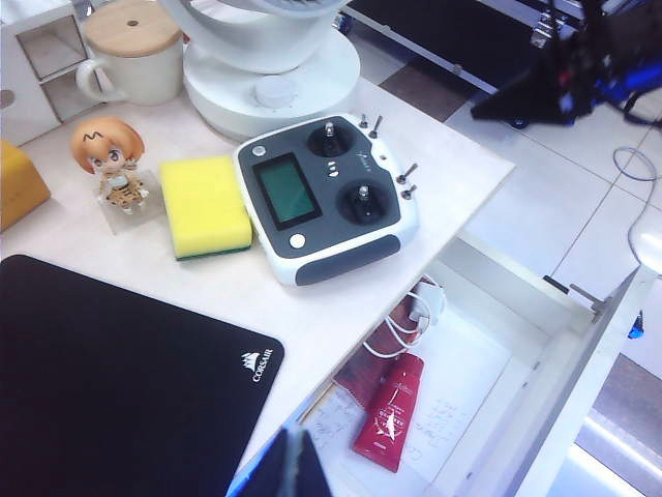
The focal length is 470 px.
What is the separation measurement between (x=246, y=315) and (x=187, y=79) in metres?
0.283

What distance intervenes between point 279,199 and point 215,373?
0.538 ft

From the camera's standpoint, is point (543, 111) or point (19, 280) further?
point (19, 280)

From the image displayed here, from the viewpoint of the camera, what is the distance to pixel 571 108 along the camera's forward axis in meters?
0.338

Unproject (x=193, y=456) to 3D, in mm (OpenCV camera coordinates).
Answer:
(-108, 152, 348)

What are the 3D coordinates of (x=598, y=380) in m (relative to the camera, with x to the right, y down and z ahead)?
(0.237, 0.120, 0.434)

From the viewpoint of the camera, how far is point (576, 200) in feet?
5.306

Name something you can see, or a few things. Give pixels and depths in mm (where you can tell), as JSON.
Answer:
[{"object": "white-and-navy remote controller", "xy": [329, 198], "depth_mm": 435}, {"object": "cleaning sponge", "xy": [205, 203], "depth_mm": 443}, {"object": "drawer", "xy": [579, 353]}, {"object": "small orange-haired figurine", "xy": [112, 167], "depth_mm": 415}, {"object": "red tube", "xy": [390, 411], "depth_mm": 518}, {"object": "matte black mouse mat", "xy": [115, 384], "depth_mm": 372}]

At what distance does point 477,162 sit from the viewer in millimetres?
556

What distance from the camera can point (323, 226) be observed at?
42.0 cm

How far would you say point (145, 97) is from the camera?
1.809ft

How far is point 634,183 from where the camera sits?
1698mm

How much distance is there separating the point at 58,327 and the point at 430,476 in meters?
0.393

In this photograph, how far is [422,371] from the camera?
0.570 meters

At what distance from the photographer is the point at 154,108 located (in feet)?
1.847

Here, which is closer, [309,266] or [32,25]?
[309,266]

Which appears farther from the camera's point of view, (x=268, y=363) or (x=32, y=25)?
(x=32, y=25)

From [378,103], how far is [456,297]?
0.277 metres
